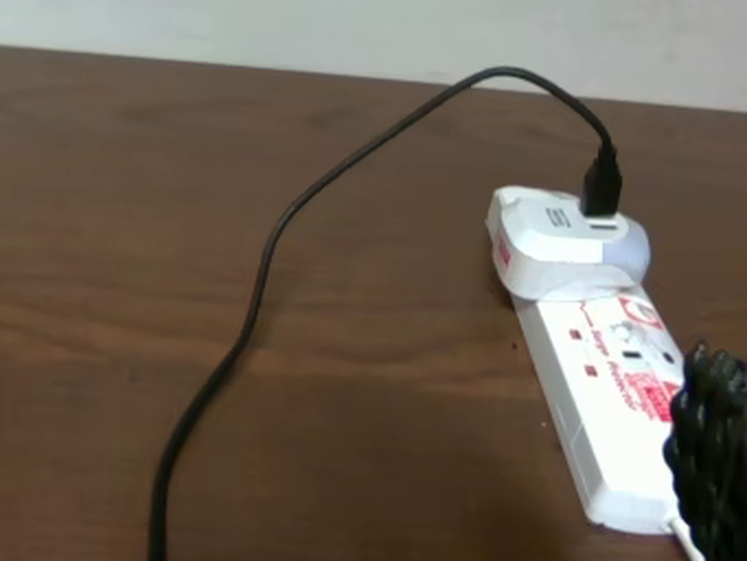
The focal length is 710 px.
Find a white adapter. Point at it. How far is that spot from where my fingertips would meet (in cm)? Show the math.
Where the fingertips would meet: at (305, 441), depth ≈ 9.5 cm
White adapter: at (568, 259), depth ≈ 32.4 cm
Ahead = object depth - fingertip depth = 32.4 - 9.5 = 22.9 cm
Right of the fingertips ≈ 12.0 cm
Down from the fingertips ≈ 0.1 cm
Distance = √(ahead² + right² + down²) = √(22.9² + 12.0² + 0.1²) = 25.9 cm
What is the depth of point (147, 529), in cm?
24.9
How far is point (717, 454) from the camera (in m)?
0.087
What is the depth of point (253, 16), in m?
0.595
